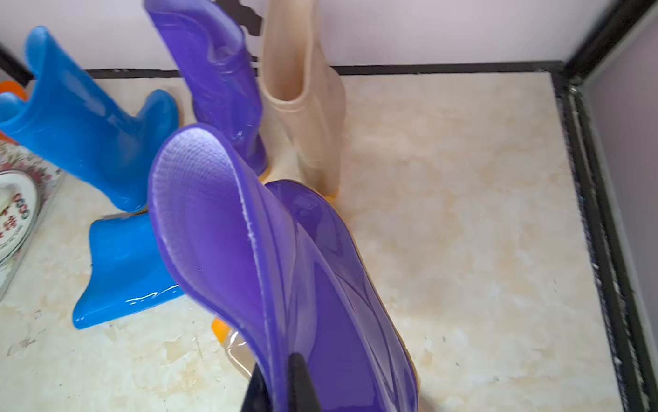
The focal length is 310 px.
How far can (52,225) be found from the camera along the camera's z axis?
1.692 feet

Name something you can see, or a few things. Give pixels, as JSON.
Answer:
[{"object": "purple rain boot", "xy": [281, 266]}]

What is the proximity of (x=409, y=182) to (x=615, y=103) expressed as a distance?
1.107 ft

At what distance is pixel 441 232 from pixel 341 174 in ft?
0.567

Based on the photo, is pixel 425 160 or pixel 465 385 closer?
pixel 465 385

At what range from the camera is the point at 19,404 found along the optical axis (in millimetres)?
416

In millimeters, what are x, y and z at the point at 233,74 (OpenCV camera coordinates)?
(-99, -126, 308)

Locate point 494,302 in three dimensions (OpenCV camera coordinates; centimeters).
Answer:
(21.4, 11.8, 46.2)

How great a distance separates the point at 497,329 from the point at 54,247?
0.718m

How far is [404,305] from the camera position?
1.515ft

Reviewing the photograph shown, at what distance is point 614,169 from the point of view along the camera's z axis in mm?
557

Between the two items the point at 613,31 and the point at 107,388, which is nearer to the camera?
the point at 107,388

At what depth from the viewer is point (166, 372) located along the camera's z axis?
0.432 metres

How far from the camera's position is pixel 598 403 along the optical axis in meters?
0.421

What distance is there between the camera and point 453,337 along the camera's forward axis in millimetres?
447

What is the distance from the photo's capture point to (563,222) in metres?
0.497

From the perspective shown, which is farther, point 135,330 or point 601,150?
point 601,150

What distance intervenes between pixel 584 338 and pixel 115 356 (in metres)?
0.637
